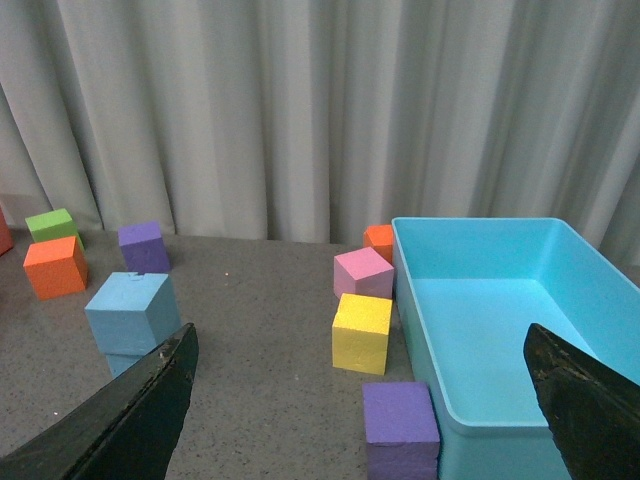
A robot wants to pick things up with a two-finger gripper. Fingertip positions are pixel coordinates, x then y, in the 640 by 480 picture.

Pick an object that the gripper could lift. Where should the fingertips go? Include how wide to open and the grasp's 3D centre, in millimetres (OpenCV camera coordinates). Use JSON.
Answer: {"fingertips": [[328, 327], [398, 338]], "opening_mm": 80, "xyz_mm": [48, 100, 454]}

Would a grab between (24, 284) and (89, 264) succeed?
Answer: Yes

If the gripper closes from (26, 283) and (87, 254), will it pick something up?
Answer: Yes

